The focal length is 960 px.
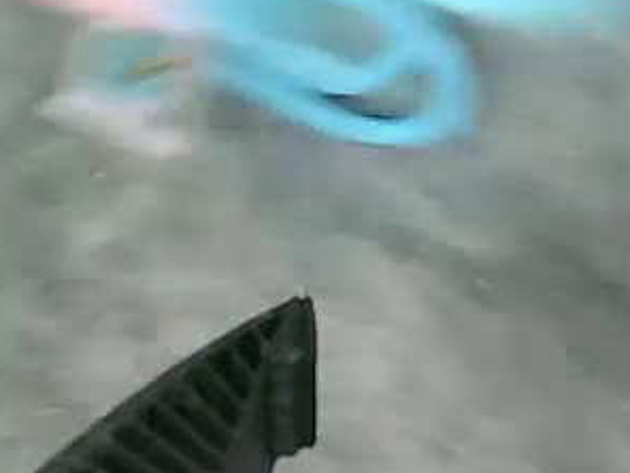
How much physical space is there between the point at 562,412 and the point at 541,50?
7.6 cm

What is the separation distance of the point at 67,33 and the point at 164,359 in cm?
7.0

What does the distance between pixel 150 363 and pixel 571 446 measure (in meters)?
0.09

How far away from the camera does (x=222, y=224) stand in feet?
0.66

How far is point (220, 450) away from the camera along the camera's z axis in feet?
0.35

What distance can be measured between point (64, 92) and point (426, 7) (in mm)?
76

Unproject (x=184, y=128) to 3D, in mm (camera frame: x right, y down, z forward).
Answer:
(-27, -22, 199)

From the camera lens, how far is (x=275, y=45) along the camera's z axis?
19.7 centimetres

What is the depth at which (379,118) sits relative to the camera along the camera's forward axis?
0.20 m

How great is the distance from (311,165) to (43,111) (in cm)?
5.6

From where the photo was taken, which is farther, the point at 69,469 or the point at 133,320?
the point at 133,320

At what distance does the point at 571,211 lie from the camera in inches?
7.87

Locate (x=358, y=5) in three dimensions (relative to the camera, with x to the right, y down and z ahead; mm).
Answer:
(9, -48, 196)

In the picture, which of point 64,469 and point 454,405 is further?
point 454,405

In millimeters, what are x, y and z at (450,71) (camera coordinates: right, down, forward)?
(28, -34, 197)

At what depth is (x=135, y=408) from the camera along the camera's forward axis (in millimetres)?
109

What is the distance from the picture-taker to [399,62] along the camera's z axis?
197mm

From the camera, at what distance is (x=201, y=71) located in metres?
0.20

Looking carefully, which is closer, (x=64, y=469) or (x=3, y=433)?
(x=64, y=469)

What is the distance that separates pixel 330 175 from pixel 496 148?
0.115 ft

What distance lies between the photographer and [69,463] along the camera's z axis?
0.10 m
